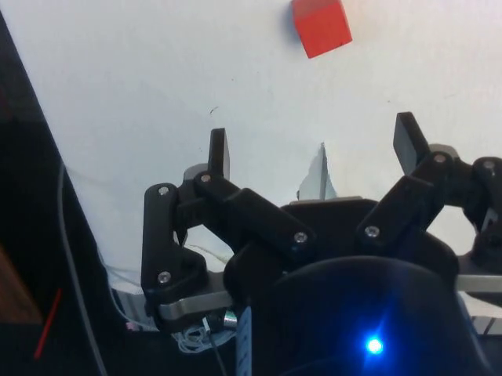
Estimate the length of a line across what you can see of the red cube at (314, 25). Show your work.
Real span ~ 5.2 cm
Edges: (295, 31), (346, 16)
Span in pixels = sqrt((346 - 295)**2 + (31 - 16)**2) = 53 px
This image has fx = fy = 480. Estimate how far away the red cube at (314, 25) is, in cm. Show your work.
Depth = focal length * real span / span in pixels = 480 * 5.2 / 53 = 47.1 cm
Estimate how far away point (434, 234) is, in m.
0.783
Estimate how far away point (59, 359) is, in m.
1.038
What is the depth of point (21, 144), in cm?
155.6
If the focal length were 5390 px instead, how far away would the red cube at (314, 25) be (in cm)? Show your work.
Depth = focal length * real span / span in pixels = 5390 * 5.2 / 53 = 528.8 cm
